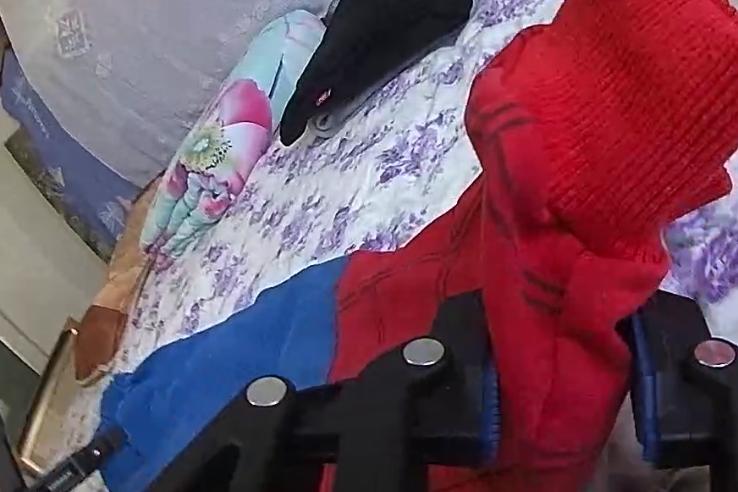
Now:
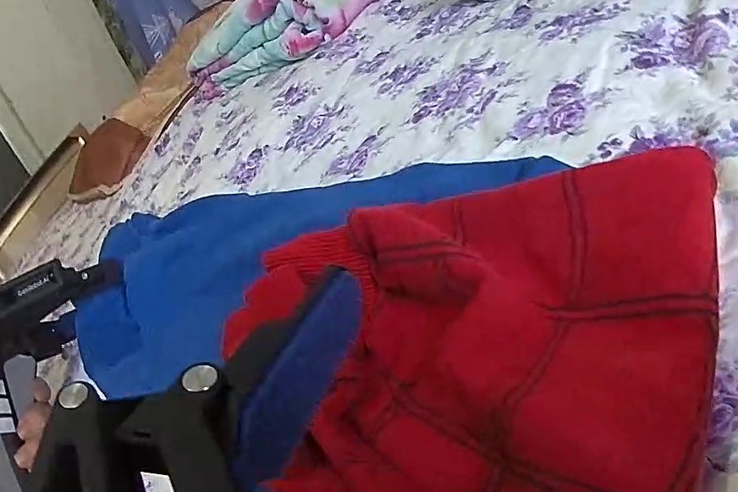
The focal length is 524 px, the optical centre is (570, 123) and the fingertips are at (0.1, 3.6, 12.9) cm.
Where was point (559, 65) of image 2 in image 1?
[345, 191]
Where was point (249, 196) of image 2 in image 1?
[186, 340]
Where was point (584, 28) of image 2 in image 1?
[363, 154]
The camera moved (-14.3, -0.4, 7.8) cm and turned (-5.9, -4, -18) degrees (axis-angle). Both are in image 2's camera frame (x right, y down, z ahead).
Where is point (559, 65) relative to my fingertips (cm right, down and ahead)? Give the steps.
Same point in image 1: (345, 191)
Lens distortion: too large to triangulate
Estimated depth ≈ 30.6 cm
Right of the camera = (x - centre x) * depth / focal length = (559 - 570) * 30.6 / 524 = -0.6 cm
Down from the camera = (y - centre y) * depth / focal length = (65 - 123) * 30.6 / 524 = -3.4 cm
Offset = (right, down, depth) - fingertips = (-0.6, -3.4, 30.6) - (0.1, 3.6, 12.9) = (-0.7, -7.0, 17.7) cm
Between the fingers? no
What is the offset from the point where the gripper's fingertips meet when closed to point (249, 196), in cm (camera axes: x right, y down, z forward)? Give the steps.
Same point in image 1: (186, 340)
Lens distortion: too large to triangulate
Estimated depth ≈ 29.4 cm
Right of the camera ≈ -21.1 cm
Down from the camera ≈ 4.8 cm
Offset = (right, down, depth) - fingertips = (-21.1, 4.8, 29.4) - (0.1, 3.6, 12.9) = (-21.2, 1.2, 16.5) cm
Between the fingers? no
